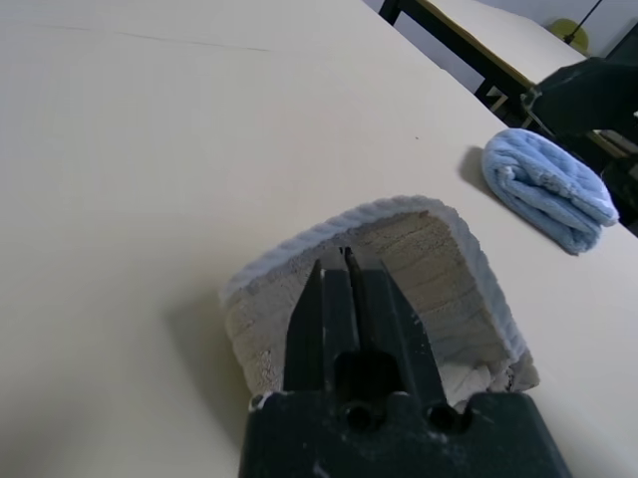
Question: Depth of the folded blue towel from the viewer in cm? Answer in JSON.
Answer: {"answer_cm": 43.2}

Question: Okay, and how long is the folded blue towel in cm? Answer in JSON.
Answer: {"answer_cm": 15.4}

